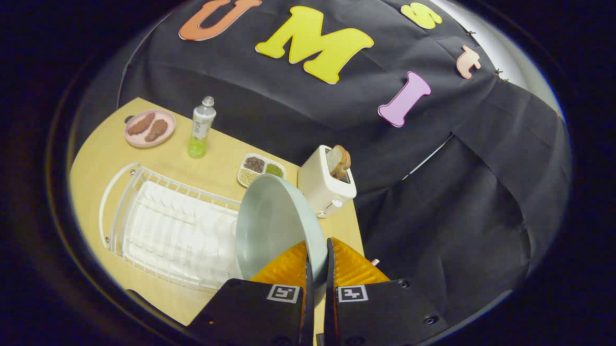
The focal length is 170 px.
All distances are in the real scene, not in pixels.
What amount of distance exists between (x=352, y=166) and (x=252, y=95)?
2.064 ft

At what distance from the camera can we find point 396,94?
0.58m

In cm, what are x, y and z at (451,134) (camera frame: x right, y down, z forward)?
(82.3, -26.4, 69.5)

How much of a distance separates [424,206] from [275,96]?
35.89 inches

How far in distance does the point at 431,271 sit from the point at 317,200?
0.68 metres

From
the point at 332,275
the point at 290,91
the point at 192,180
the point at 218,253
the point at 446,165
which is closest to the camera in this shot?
the point at 332,275

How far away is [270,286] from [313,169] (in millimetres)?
516

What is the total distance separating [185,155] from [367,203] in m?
1.06

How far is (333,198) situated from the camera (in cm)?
51.4

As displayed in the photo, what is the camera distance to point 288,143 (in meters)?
0.75

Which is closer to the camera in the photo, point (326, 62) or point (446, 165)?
point (326, 62)

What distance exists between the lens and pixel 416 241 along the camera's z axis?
0.65 meters

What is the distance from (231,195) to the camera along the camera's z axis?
0.47 metres

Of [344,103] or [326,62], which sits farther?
[344,103]

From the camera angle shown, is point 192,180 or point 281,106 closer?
point 192,180

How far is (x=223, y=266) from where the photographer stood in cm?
29.6

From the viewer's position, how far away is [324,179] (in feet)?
1.61

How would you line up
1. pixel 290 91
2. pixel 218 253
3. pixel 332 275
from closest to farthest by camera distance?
pixel 332 275
pixel 218 253
pixel 290 91

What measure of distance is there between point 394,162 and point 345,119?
1.346 ft

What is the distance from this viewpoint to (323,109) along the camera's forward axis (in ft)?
2.10

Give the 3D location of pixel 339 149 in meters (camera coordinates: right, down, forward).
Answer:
(0.102, -0.087, 0.545)

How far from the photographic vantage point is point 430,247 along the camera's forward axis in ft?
1.84

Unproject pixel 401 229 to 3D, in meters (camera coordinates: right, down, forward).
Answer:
(0.495, 0.352, 0.759)
